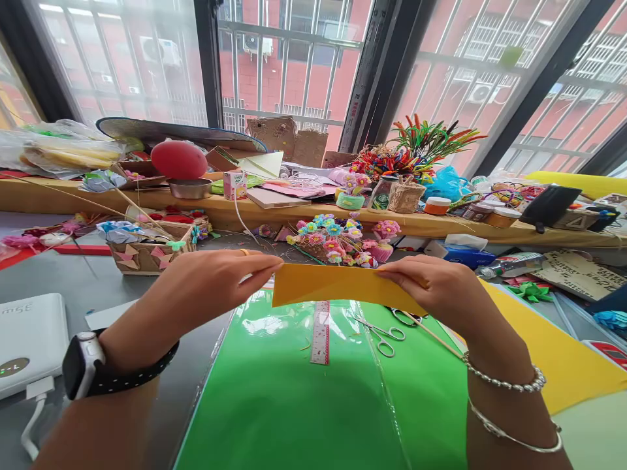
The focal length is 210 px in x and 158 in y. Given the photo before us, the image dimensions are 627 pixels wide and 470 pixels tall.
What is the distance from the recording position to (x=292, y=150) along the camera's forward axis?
1008 millimetres

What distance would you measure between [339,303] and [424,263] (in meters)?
0.241

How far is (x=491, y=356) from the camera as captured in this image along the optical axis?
0.523ft

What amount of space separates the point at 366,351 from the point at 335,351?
4.6 cm

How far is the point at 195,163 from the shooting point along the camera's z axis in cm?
47.2

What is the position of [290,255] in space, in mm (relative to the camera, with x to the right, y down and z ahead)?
(-60, 68, 525)

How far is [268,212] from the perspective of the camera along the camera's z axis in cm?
53.6

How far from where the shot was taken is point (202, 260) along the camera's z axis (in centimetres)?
14.9

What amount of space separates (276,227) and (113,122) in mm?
731

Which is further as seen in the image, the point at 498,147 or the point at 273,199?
the point at 498,147

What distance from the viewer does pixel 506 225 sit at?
57.5cm

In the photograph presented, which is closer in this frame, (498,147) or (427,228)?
(427,228)

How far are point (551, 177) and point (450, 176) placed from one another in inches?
36.27

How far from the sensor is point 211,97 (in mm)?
854

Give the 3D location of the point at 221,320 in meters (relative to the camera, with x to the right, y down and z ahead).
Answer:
(-0.141, 0.175, 0.317)

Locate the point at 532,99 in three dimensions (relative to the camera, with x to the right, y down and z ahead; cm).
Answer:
(94.3, -78.1, 89.2)

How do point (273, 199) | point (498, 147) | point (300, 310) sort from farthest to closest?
1. point (498, 147)
2. point (273, 199)
3. point (300, 310)

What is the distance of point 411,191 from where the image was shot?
55.0cm

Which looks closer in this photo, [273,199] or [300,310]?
[300,310]

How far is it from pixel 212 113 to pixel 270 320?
3.681 ft

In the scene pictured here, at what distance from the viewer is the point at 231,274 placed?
147 mm

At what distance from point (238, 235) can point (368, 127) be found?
0.895m

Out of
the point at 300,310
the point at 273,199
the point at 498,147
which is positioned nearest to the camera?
the point at 300,310
